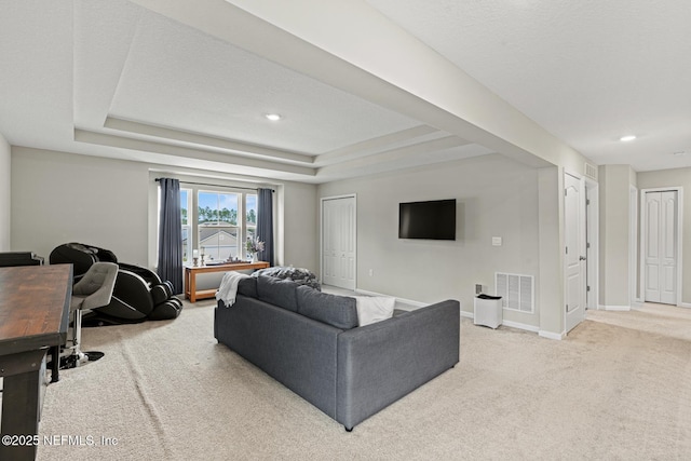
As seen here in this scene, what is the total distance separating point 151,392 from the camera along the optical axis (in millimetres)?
2619

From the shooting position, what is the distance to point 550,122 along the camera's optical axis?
3.43 meters

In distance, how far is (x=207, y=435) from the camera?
2088 millimetres

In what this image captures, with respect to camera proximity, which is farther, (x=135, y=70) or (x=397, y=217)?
(x=397, y=217)

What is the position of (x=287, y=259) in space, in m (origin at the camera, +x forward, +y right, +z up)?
(7.25, -1.25, -0.63)

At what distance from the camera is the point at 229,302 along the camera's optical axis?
11.0 ft

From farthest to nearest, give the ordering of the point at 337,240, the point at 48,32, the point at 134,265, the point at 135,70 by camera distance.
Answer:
1. the point at 337,240
2. the point at 134,265
3. the point at 135,70
4. the point at 48,32

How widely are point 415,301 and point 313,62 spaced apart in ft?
15.5

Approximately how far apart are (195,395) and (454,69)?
3.06 meters

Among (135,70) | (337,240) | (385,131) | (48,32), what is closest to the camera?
(48,32)

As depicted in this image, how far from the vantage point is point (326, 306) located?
2465mm

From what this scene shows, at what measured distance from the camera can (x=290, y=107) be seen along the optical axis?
11.4ft

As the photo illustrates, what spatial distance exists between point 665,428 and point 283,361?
8.77 ft

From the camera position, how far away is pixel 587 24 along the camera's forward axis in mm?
1842

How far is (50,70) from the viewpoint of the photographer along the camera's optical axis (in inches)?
88.2

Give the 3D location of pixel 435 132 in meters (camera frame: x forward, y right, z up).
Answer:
(4.03, 1.09, 1.19)

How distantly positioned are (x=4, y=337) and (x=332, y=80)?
5.61 ft

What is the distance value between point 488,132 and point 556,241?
6.78 ft

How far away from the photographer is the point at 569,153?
430 cm

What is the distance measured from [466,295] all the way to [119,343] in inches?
177

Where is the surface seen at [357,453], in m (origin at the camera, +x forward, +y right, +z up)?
(1.94, 0.07, -1.30)

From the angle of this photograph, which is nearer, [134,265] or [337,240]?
[134,265]

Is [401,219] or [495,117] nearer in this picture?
[495,117]
